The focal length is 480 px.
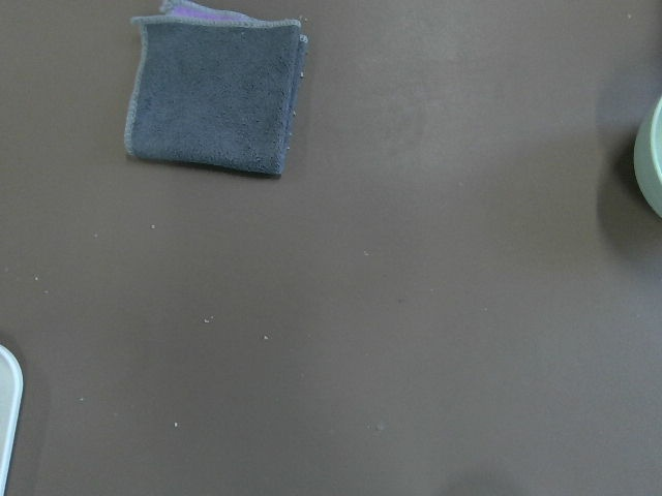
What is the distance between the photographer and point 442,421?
1.142 ft

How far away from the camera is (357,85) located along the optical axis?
1.258 ft

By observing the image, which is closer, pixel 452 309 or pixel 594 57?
pixel 452 309

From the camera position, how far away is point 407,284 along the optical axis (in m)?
0.361

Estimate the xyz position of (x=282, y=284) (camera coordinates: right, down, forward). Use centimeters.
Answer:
(-3.7, 2.9, 36.2)

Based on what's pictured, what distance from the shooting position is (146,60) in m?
0.377

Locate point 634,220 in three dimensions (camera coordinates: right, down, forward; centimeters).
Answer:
(23.3, -2.0, 36.7)

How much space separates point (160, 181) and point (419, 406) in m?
0.260

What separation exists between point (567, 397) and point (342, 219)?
0.211 metres

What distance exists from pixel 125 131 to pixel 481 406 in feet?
1.103

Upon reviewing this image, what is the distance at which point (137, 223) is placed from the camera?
1.210ft

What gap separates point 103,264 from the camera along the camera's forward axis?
365 millimetres

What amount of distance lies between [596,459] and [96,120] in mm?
457

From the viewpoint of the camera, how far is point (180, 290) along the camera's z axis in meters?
0.362

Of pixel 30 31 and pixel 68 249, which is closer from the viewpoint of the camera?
pixel 68 249

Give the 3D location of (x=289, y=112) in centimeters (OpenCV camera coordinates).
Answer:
(-3.4, -10.5, 37.3)

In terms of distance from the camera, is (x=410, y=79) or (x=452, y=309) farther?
(x=410, y=79)

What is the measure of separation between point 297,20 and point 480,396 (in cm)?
32.1

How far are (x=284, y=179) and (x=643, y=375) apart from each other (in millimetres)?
306

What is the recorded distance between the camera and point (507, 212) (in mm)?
369

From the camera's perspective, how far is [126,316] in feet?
1.179
